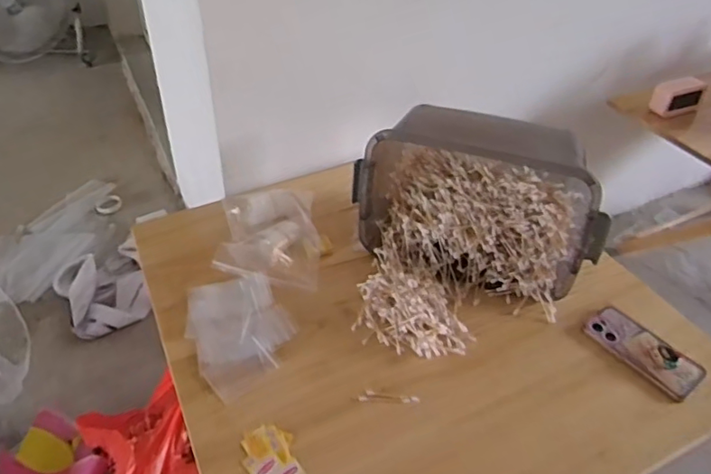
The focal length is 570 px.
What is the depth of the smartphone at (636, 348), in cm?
87.5
